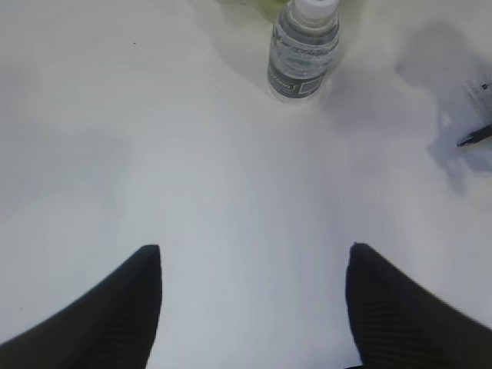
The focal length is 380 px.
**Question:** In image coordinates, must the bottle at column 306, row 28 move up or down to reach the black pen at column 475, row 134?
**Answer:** down

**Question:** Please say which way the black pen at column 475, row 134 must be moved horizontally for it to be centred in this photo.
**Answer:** left

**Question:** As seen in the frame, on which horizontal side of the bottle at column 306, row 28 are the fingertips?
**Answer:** left

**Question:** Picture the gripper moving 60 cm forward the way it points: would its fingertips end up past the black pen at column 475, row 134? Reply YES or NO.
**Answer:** YES

